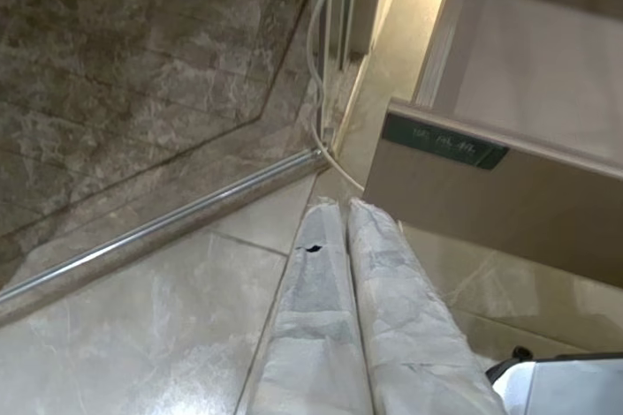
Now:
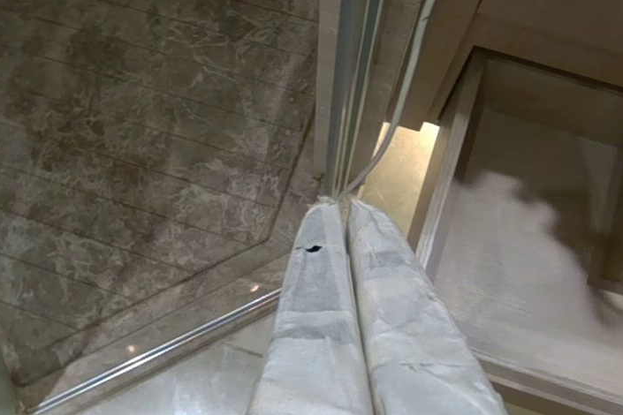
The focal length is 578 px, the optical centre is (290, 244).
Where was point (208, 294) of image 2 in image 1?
[192, 173]
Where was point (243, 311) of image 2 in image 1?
[231, 189]
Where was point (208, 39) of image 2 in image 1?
out of view
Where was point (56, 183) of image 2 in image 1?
[24, 60]
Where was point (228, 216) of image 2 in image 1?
[215, 93]
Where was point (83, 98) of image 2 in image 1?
out of view
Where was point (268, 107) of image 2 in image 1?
out of view
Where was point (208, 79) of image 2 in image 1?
out of view
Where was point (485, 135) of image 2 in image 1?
out of view
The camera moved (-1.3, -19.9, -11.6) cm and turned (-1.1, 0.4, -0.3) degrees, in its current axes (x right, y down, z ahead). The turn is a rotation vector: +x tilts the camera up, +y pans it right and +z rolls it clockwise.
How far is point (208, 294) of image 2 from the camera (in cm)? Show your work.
Match in image 1: (192, 173)
Lens distortion: small
Without the rotation = (192, 173) rotated by (1.1, -0.4, 0.3) degrees = (188, 161)
Parallax in y = 161 − 294 = -133 px
Pixels from centre = 161 − 244 = -83 px
Depth = (focal length × move down − pixels from centre × move ahead) ÷ parallax = (578 × (-19.9) − (-83) × (-11.6)) ÷ (-133) = (-11502.2 − 962.8) ÷ (-133) = -12465 ÷ (-133) = 93.7 cm
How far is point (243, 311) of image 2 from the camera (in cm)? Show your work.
Match in image 1: (231, 189)
Lens distortion: small
Without the rotation = (231, 189) rotated by (1.1, -0.4, 0.3) degrees = (227, 177)
Parallax in y = 177 − 311 = -134 px
Pixels from centre = 177 − 244 = -67 px
Depth = (focal length × move down − pixels from centre × move ahead) ÷ parallax = (578 × (-19.9) − (-67) × (-11.6)) ÷ (-134) = (-11502.2 − 777.2) ÷ (-134) = -12279.4 ÷ (-134) = 91.6 cm
